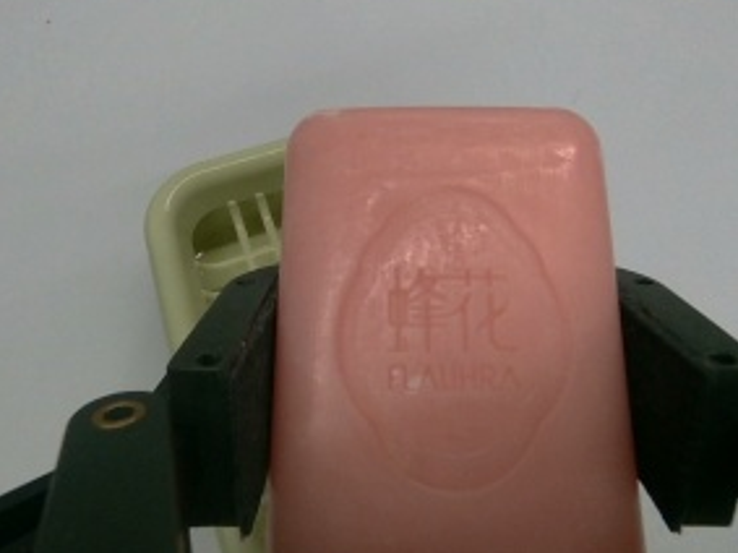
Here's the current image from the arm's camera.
Q: Say the depth of the pale yellow soap dish at (217,223).
1. 7.0 in 2. 4.5 in 3. 10.7 in 4. 2.9 in
A: 1
Q: Okay, the spot at pixel (275,335) versus the spot at pixel (728,306): which one's closer to the camera?
1. the spot at pixel (275,335) 2. the spot at pixel (728,306)
A: 1
Q: Would you say the spot at pixel (702,397) or the spot at pixel (53,350) is farther from the camera?
1. the spot at pixel (702,397) 2. the spot at pixel (53,350)
A: 2
Q: How far does the camera sit from the spot at pixel (462,512)?
1. 4.7 in 2. 2.8 in
A: 2
Q: Note to self: check how much farther the spot at pixel (27,142) is from the camera than the spot at pixel (251,363).
1. 8.1 in 2. 5.2 in
A: 2
Q: Give me the direct distance from the spot at pixel (702,397) to the pale yellow soap dish at (217,223).
1. 0.7 in 2. 1.4 in 3. 2.8 in 4. 5.6 in
A: 4
Q: Tell me how far it is between the spot at pixel (275,335) and the spot at pixel (53,350).
1. 5.0 in 2. 10.3 in 3. 21.1 in 4. 2.4 in
A: 1
Q: what is distance between the spot at pixel (251,363) and the spot at pixel (462,512)
A: 1.3 in
